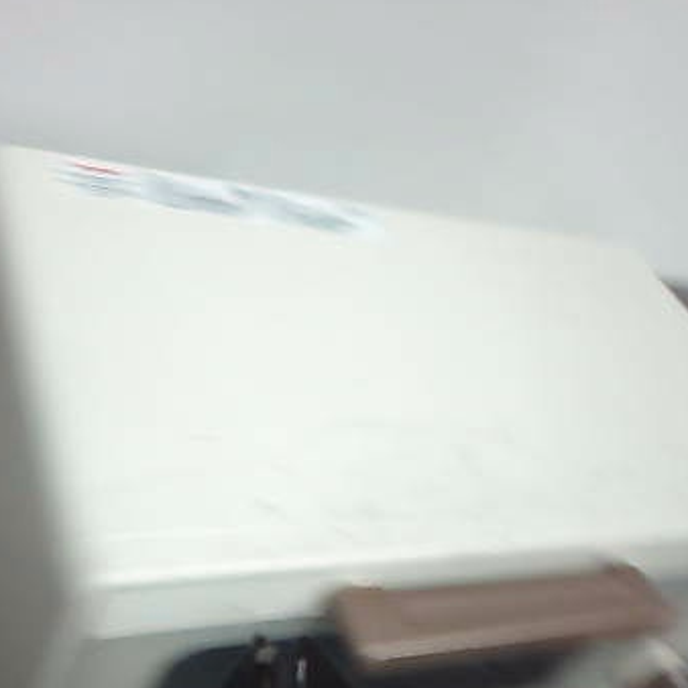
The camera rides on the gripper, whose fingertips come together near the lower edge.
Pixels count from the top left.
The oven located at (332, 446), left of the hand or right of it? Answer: right
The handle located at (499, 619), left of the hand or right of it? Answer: right
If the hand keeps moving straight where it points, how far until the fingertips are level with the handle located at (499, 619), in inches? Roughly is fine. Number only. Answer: 6
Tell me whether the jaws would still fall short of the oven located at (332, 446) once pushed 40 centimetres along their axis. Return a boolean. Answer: False
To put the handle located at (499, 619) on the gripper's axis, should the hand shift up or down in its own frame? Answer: down
